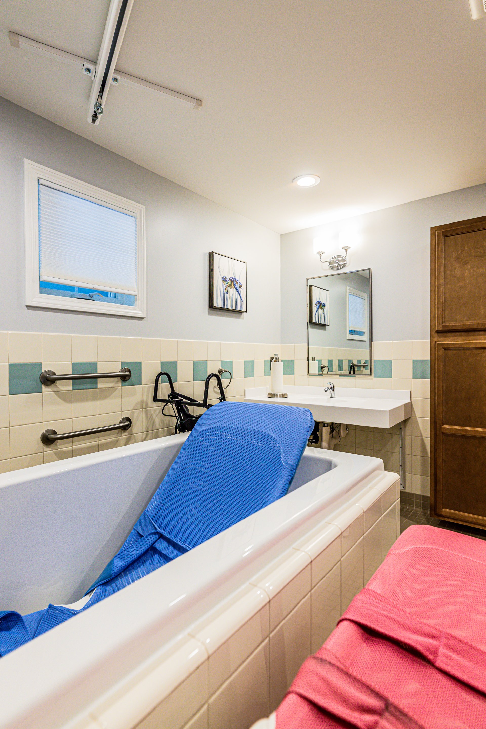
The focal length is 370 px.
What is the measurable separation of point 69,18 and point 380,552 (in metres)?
2.19

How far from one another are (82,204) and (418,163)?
1.99 meters

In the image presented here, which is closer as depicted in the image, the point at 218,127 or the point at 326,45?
the point at 326,45

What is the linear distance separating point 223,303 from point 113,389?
3.72 ft

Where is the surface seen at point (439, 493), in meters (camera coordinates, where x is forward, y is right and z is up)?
(2.48, 1.31, -0.86)

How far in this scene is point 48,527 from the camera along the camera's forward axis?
133 centimetres

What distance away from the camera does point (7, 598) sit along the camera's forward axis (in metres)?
1.20

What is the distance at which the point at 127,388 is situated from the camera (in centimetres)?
221

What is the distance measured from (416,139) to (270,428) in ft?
5.95

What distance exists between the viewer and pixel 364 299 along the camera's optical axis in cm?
306

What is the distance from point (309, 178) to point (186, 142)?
2.80ft

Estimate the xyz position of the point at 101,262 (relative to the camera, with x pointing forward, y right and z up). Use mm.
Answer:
(2119, -804, 579)

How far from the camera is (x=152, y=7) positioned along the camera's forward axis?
1294 millimetres

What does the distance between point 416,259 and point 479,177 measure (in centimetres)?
62

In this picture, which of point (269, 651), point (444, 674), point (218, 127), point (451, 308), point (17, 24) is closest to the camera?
point (444, 674)

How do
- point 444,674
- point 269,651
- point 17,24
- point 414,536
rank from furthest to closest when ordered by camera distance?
1. point 17,24
2. point 414,536
3. point 269,651
4. point 444,674

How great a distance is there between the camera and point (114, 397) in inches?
84.2

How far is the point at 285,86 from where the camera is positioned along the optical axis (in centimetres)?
167

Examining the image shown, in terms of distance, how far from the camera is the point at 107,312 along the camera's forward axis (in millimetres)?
2111

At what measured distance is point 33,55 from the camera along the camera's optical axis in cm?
148

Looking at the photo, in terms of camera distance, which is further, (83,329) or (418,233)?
(418,233)

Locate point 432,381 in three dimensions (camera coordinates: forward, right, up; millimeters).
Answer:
(2525, 1290, -118)

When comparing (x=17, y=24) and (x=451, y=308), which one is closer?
(x=17, y=24)
